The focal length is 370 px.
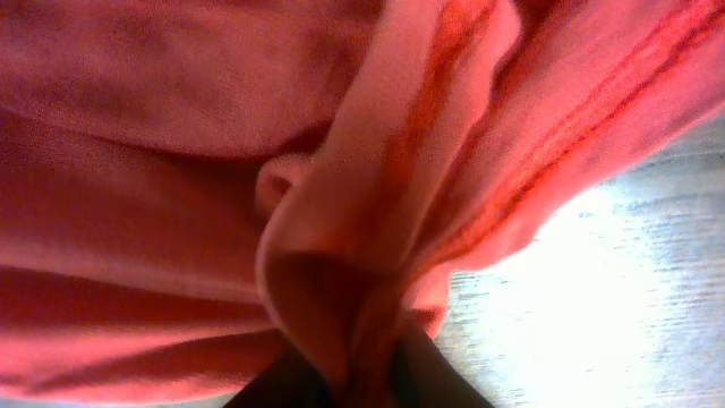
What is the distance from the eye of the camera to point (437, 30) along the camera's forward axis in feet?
0.248

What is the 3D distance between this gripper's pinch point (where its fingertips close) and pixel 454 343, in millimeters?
36

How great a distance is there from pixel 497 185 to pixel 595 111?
2.6 cm

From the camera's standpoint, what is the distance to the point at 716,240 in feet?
0.327

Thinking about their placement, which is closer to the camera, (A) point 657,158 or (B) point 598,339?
(A) point 657,158

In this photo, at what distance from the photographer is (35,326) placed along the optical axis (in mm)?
101

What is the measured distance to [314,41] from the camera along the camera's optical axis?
7.9cm

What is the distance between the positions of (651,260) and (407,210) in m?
0.073

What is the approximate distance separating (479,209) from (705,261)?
0.070 meters

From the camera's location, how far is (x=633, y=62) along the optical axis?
78 millimetres

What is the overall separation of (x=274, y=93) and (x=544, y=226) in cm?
7.7

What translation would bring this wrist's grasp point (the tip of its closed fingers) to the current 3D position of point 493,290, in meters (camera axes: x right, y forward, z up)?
(0.039, 0.011, 0.009)

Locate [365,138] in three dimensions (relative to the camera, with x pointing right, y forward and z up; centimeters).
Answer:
(0.1, 8.3, 1.4)

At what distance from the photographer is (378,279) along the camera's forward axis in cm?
9.3

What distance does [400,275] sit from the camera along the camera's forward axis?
92 mm

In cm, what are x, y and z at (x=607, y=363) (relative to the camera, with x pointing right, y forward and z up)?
(8.0, 11.6, -5.1)

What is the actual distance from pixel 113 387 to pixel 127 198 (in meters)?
0.064

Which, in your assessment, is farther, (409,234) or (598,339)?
(598,339)

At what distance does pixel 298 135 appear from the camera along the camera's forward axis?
0.285ft

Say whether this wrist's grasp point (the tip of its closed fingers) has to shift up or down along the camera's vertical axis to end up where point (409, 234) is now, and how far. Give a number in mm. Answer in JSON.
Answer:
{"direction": "up", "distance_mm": 27}

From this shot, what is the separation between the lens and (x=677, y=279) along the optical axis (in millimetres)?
104

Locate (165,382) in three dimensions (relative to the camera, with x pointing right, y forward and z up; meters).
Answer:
(-0.058, 0.109, -0.054)

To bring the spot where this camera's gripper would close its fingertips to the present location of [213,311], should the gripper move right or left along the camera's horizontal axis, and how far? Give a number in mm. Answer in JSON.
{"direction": "left", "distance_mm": 40}

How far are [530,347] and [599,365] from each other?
25 mm

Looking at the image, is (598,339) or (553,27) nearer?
(553,27)
